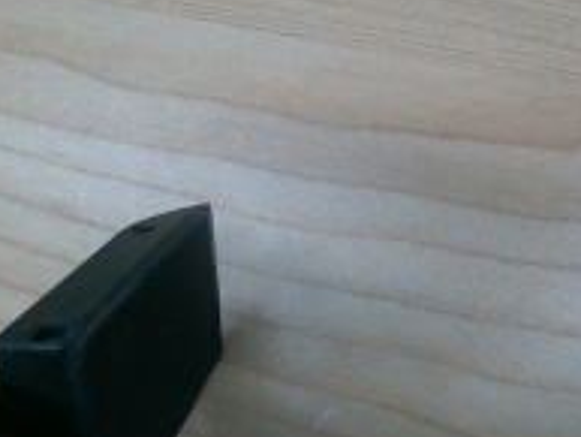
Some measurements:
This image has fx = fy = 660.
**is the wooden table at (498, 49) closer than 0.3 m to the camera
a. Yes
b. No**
a

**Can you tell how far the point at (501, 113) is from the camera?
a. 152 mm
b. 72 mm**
a

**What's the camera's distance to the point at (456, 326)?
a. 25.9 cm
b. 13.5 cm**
b

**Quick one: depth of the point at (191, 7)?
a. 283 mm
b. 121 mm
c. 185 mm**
c

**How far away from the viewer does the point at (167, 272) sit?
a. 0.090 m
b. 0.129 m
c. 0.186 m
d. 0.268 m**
a

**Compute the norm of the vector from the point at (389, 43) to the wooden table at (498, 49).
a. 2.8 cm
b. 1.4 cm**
a

